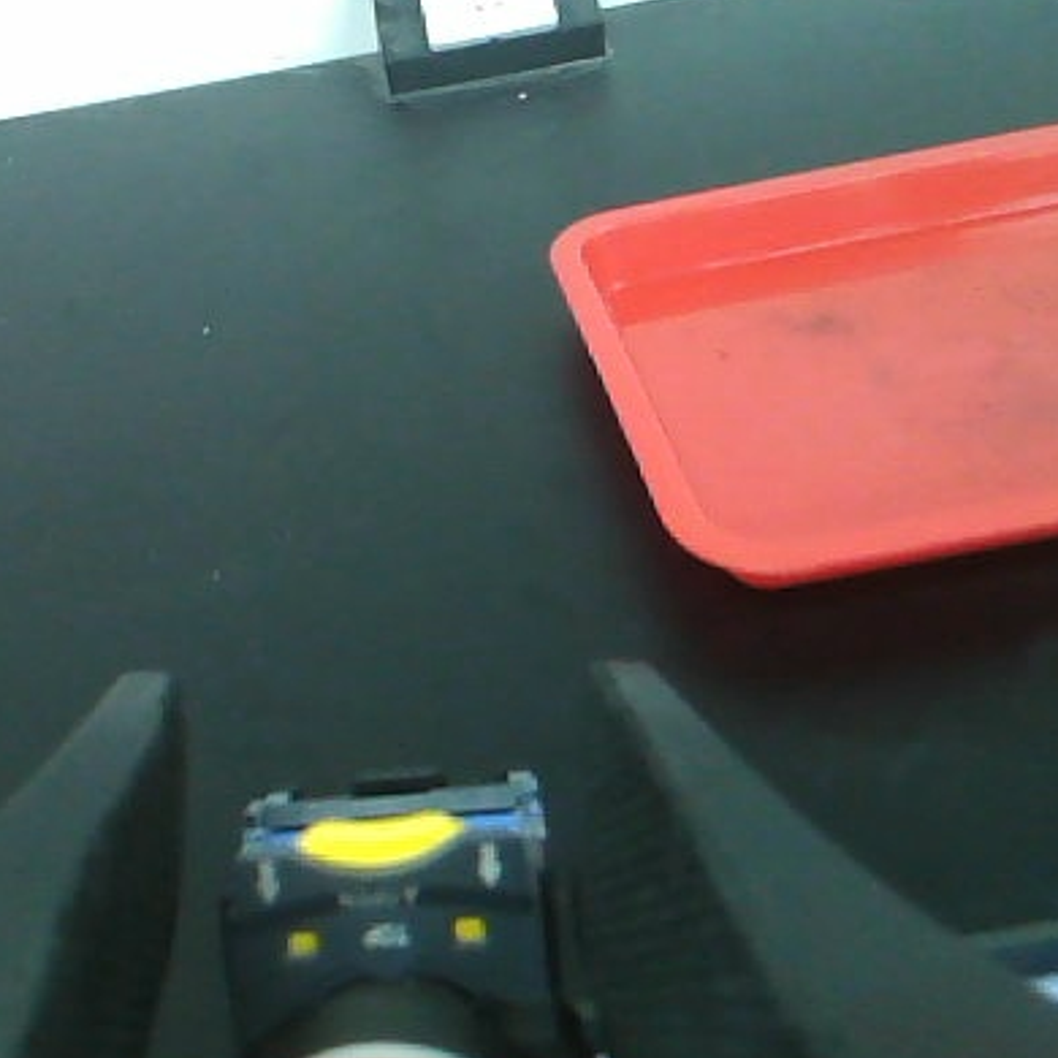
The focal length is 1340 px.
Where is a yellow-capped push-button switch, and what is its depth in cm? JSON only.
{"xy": [340, 842], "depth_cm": 11.5}
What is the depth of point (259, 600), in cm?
50.3
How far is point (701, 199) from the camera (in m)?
0.639
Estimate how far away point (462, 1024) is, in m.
0.098
